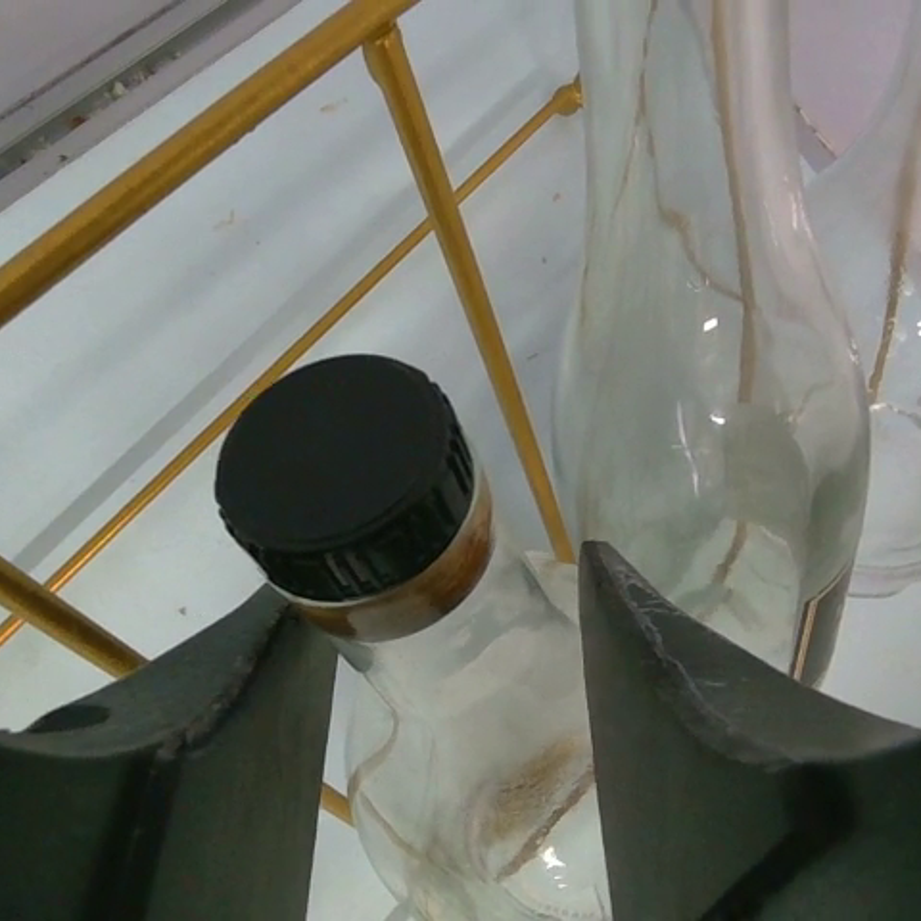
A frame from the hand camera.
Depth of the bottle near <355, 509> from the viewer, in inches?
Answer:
About 3.4 in
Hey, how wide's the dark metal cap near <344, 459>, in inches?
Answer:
About 1.0 in
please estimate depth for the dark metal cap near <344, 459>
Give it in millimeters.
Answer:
About 89 mm
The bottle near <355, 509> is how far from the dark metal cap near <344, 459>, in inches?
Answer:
About 0.3 in
